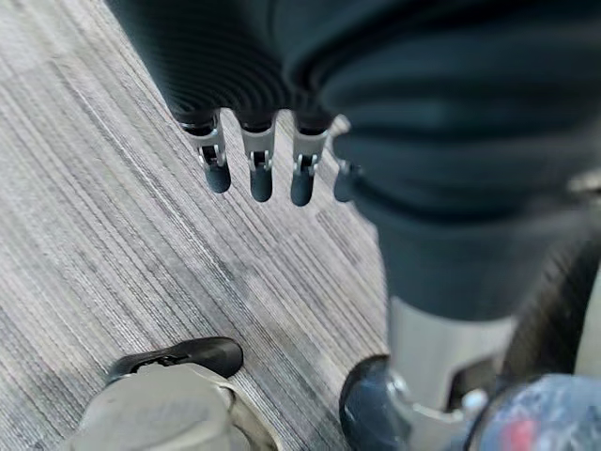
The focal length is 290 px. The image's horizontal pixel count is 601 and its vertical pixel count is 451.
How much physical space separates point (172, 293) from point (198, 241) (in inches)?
3.22

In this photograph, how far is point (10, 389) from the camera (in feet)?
1.14

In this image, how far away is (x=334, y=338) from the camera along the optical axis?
18.08 inches

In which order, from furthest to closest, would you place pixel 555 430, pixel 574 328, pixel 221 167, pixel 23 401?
1. pixel 574 328
2. pixel 23 401
3. pixel 555 430
4. pixel 221 167

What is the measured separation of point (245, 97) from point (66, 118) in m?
0.47

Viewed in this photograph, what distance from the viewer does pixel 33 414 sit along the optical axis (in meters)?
0.35

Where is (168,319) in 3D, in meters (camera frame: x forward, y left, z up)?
(0.408, 0.191, -0.107)

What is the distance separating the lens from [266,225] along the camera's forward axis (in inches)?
18.06

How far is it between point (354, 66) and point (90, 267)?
457mm

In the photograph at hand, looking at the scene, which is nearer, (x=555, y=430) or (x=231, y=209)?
(x=555, y=430)

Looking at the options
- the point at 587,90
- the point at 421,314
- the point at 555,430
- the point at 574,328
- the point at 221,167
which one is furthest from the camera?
the point at 574,328

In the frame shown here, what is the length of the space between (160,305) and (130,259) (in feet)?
0.25

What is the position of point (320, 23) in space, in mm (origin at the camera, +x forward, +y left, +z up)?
(46, -2, 34)

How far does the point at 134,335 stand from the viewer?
1.293 feet

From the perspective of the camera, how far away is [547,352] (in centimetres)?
53.9

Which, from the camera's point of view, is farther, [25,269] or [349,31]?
[25,269]

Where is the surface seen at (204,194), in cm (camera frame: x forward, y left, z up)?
(44.2, 15.4, 7.1)

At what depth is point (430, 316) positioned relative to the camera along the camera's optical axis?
0.202 ft

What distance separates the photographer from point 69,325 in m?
0.38

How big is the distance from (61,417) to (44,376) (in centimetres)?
5.5

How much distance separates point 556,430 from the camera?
8.74 inches

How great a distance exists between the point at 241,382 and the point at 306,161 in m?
0.37
